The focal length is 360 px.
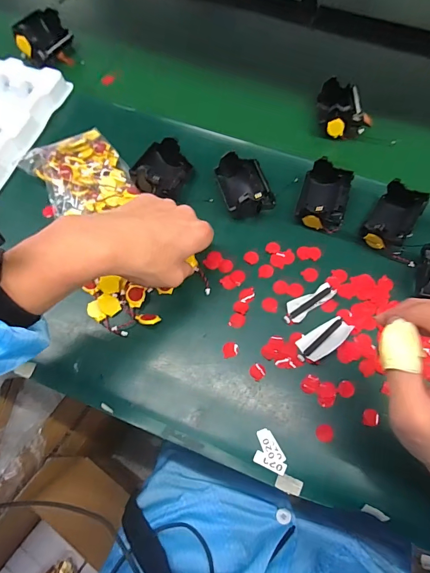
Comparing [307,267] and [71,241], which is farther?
[307,267]

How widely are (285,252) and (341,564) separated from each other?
396 mm

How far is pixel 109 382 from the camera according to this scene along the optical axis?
356mm

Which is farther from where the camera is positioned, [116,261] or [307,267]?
[307,267]

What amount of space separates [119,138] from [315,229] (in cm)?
27.6

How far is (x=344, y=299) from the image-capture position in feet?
1.228

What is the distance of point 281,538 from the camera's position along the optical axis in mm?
419

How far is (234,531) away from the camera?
1.408 feet

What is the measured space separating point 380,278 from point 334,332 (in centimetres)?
8.4

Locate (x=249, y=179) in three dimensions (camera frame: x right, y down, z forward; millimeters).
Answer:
(42, -128, 440)

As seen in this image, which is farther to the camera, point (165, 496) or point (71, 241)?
point (165, 496)

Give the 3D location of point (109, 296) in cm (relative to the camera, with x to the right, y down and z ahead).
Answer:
(-11.1, 1.1, 38.6)

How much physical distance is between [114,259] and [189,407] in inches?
6.26

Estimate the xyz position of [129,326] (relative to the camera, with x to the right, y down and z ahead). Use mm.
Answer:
(-87, 43, 375)

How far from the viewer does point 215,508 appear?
1.451ft

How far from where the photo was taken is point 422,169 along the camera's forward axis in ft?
1.479

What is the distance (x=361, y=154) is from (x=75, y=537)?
79.4 cm

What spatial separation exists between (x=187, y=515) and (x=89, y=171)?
1.458 feet

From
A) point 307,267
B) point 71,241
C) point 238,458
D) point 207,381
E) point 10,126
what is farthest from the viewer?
point 10,126

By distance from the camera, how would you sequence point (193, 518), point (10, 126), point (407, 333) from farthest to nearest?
1. point (10, 126)
2. point (193, 518)
3. point (407, 333)

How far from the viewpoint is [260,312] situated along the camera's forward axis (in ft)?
1.224

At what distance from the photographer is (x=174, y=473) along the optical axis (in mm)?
476

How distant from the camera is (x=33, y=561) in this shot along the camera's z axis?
0.742 meters
